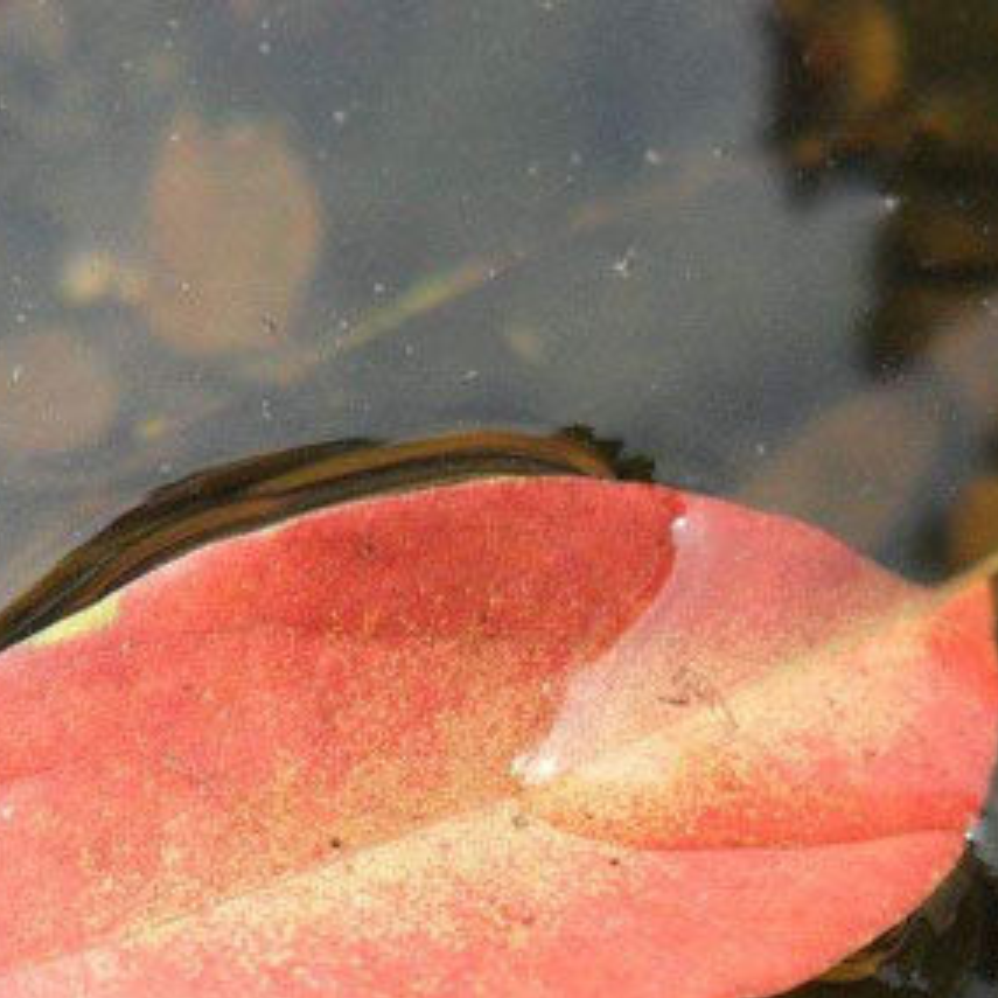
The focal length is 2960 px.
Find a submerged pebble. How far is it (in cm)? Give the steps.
Pixel: (229, 236)
Endpoints: (215, 351), (239, 124)
Apparent size = √((239 − 215)² + (351 − 124)²) = 228 px
Actual size ≈ 1.4 cm
Depth = focal length × actual size / apparent size = 2960 × 1.4 / 228 = 18.2 cm
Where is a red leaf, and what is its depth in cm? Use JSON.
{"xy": [337, 835], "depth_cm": 15.4}
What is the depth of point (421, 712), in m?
0.156
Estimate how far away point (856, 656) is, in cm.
15.6
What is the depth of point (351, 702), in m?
0.155
